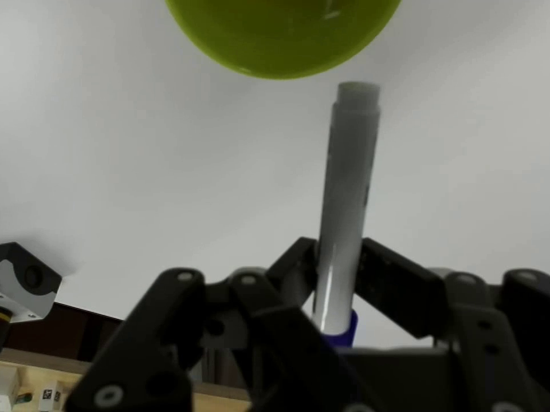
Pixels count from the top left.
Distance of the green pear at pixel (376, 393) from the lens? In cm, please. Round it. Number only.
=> not in the image
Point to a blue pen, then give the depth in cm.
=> (346, 206), 14 cm
